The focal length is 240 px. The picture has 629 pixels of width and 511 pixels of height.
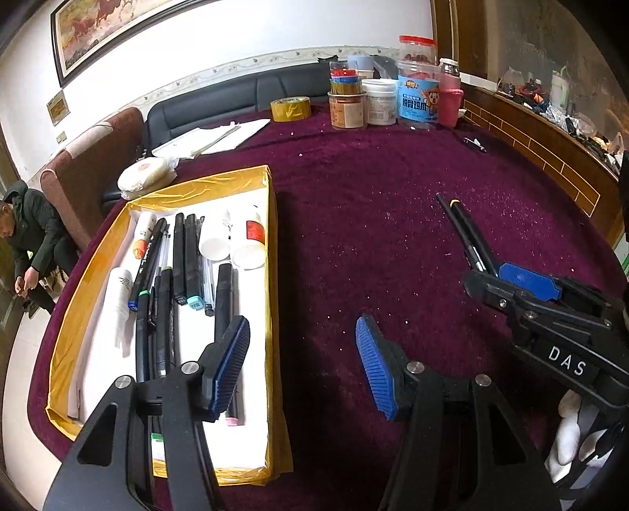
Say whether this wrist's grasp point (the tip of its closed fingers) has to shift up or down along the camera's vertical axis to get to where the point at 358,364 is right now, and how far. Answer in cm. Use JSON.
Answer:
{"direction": "down", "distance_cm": 4.1}

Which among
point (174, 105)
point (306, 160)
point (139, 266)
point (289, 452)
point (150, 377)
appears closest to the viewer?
point (289, 452)

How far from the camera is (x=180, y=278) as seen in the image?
0.213 meters

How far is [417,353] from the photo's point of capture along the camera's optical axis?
156mm

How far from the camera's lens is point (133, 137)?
4.076 feet

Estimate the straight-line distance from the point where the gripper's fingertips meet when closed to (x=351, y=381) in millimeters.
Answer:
64

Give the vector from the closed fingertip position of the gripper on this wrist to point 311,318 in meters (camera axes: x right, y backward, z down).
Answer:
(0.007, -0.058, 0.013)

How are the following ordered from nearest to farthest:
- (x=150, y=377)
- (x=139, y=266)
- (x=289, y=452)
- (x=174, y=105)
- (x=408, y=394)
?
(x=408, y=394)
(x=289, y=452)
(x=150, y=377)
(x=139, y=266)
(x=174, y=105)

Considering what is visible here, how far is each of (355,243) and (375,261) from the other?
30 millimetres

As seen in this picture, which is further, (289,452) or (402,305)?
(402,305)

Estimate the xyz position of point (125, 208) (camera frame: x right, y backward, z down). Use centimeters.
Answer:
(-26.3, -28.5, -7.5)

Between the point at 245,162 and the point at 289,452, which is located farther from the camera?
the point at 245,162

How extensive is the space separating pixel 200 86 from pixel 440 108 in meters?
1.647

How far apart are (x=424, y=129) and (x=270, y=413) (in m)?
0.585

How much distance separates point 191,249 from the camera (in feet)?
0.782

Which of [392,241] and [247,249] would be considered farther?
[392,241]

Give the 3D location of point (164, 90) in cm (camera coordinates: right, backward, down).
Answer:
(-102.8, -126.9, -125.4)

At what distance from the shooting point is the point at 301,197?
302mm

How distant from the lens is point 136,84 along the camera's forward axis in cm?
116.4

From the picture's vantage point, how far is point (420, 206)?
0.878ft

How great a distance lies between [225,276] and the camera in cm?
21.0

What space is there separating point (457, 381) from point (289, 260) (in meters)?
0.186

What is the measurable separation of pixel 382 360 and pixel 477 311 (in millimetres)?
150

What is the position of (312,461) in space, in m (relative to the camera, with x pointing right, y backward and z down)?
(0.007, -0.113, 0.129)

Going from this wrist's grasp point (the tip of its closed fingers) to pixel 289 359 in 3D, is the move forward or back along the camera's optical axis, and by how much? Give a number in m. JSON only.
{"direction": "forward", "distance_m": 0.036}

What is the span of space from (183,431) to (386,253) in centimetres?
21.6

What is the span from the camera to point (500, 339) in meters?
0.145
